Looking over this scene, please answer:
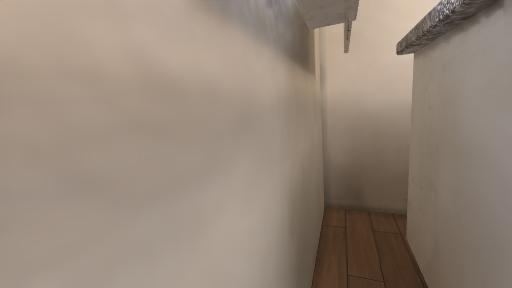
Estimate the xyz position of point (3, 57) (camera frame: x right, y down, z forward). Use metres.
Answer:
(-0.098, -0.033, 0.085)

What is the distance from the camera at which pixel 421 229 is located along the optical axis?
76.0 cm

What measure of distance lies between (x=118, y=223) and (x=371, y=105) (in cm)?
135.8

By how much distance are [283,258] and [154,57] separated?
457 millimetres

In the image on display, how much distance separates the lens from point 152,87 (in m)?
0.15

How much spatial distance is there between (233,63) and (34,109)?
0.20 meters

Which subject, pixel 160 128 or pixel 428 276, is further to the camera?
pixel 428 276

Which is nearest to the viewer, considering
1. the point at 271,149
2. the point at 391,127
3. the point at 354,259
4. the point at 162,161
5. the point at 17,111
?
the point at 17,111

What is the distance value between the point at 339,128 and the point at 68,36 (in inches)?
53.43

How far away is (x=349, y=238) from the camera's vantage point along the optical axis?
3.650 ft

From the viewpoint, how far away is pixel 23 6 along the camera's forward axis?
9.0cm

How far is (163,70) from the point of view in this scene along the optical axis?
0.16 meters

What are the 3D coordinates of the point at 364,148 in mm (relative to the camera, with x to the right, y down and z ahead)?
(642, 27, 1296)

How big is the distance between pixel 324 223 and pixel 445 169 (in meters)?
0.80

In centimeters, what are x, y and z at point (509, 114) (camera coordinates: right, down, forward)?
(40.7, -4.7, 35.1)

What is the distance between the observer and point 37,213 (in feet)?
0.31

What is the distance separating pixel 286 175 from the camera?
501mm

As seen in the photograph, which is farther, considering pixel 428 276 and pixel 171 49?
pixel 428 276

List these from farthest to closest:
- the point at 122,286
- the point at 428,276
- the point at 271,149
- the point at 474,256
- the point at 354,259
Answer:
the point at 354,259 → the point at 428,276 → the point at 474,256 → the point at 271,149 → the point at 122,286

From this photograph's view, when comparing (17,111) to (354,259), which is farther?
(354,259)

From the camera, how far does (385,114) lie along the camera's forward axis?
1222mm

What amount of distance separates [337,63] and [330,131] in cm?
39.6

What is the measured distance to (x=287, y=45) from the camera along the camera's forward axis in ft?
1.73
